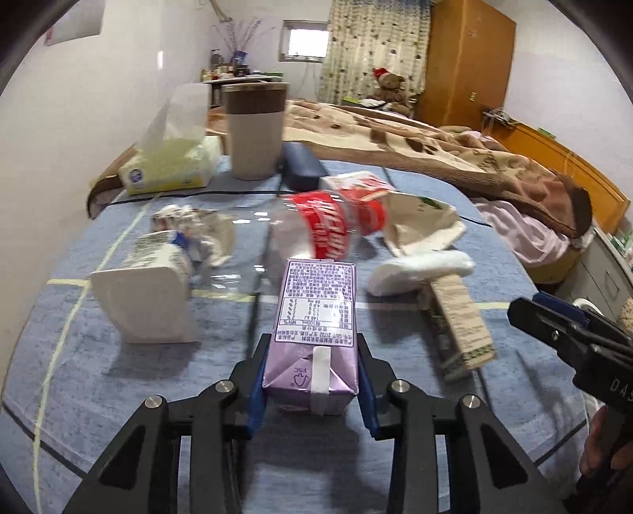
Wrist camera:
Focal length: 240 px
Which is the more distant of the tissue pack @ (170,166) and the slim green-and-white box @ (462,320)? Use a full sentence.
Between the tissue pack @ (170,166) and the slim green-and-white box @ (462,320), the one lying at greater depth is the tissue pack.

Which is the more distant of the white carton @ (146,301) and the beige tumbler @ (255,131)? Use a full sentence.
Between the white carton @ (146,301) and the beige tumbler @ (255,131), the one lying at greater depth is the beige tumbler.

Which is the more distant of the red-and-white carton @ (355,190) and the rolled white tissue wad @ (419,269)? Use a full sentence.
Between the red-and-white carton @ (355,190) and the rolled white tissue wad @ (419,269), the one lying at greater depth is the red-and-white carton.

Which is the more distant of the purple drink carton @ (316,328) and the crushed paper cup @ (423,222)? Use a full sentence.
Between the purple drink carton @ (316,328) and the crushed paper cup @ (423,222), the one lying at greater depth is the crushed paper cup.

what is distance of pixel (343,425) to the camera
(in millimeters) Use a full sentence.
From the lens, pixel (343,425) is about 115 mm away.

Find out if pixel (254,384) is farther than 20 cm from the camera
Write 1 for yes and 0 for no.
0

